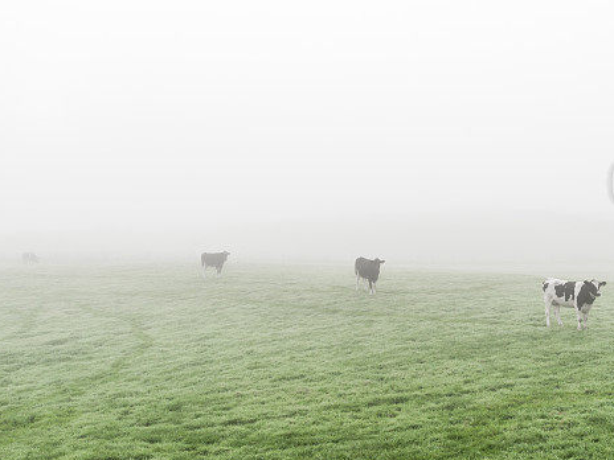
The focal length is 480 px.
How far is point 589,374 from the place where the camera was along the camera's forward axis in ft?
56.5

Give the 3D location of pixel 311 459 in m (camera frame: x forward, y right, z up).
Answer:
(13.87, 0.26, -6.20)

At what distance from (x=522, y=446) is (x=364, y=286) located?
2993 cm

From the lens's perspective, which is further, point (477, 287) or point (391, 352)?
point (477, 287)

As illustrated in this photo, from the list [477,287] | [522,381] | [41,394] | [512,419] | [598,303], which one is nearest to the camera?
[512,419]

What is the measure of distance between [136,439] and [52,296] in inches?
1400

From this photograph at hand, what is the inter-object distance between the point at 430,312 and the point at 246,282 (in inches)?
908

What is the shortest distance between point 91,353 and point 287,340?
10.3 meters

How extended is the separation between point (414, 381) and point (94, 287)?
135ft

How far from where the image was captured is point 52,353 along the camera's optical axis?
95.1ft

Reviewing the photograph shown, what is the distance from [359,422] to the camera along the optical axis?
15.8 m

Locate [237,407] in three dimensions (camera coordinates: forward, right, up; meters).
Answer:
(18.42, -2.28, -6.29)

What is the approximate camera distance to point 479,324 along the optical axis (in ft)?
88.6

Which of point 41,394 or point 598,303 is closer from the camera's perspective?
point 41,394

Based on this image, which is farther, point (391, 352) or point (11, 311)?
point (11, 311)

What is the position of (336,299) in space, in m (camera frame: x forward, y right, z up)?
(38.17, 2.57, -5.40)

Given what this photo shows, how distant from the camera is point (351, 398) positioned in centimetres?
1790

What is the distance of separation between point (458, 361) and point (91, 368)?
1741cm

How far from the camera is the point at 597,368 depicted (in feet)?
58.3

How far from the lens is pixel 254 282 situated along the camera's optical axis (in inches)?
1950

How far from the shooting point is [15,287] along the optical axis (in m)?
53.7

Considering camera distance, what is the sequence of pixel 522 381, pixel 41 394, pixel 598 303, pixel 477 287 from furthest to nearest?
pixel 477 287, pixel 598 303, pixel 41 394, pixel 522 381

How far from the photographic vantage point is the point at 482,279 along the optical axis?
45056 mm
